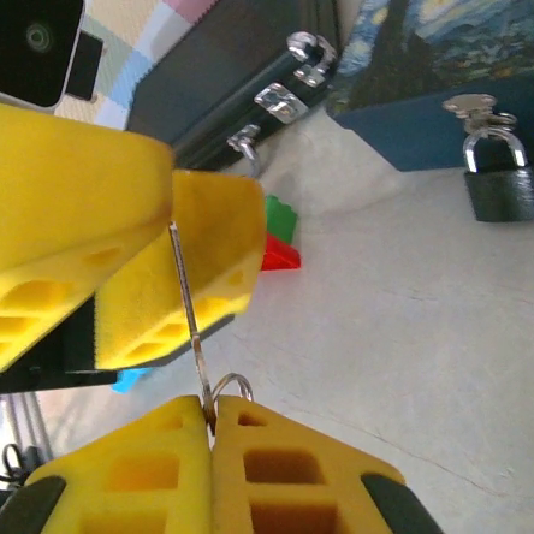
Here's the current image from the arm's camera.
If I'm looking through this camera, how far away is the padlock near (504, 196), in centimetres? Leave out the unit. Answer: 23.4
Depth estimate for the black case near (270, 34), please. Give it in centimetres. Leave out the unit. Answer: 40.1
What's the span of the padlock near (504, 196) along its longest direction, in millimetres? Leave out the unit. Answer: 49
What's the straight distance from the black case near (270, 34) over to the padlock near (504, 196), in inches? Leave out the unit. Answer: 9.7
